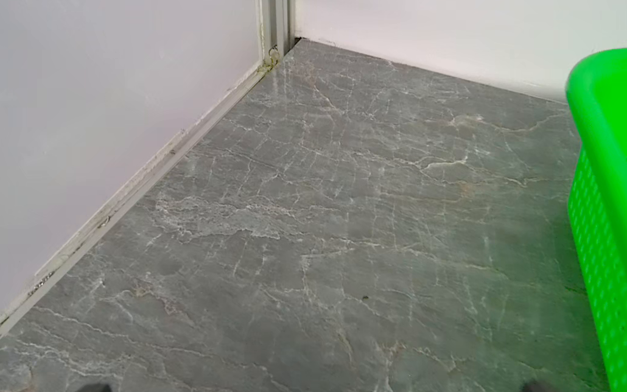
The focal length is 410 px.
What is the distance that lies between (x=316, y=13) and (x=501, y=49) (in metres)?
0.210

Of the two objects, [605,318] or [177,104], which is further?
[177,104]

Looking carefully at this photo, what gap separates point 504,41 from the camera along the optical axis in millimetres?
418

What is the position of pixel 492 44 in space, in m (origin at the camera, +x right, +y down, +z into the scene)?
(0.185, -0.148, 0.424)

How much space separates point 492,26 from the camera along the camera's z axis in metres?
0.414

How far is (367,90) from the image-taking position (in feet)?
1.350

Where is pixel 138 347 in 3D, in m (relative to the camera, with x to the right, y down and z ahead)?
(-0.099, 0.079, 0.234)

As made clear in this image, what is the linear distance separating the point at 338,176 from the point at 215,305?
0.134 m

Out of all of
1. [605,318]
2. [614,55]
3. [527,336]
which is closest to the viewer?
[605,318]

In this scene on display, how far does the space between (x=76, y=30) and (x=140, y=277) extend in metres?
0.162

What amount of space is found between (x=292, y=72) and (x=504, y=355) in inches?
12.31

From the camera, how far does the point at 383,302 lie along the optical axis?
0.254 metres

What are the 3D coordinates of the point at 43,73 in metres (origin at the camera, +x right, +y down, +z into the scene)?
(-0.175, -0.074, 0.259)

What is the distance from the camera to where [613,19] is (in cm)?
37.2

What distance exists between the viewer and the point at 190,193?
1.029 feet

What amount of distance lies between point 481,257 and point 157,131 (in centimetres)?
28.2

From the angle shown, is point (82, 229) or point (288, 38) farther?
point (288, 38)

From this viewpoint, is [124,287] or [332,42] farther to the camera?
[332,42]

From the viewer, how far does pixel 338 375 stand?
0.226m

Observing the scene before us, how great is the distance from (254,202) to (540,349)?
0.657ft

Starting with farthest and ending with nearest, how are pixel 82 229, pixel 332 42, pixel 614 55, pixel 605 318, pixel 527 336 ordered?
pixel 332 42
pixel 82 229
pixel 614 55
pixel 527 336
pixel 605 318

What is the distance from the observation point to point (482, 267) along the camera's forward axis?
272 mm

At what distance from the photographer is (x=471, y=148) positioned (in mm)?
353
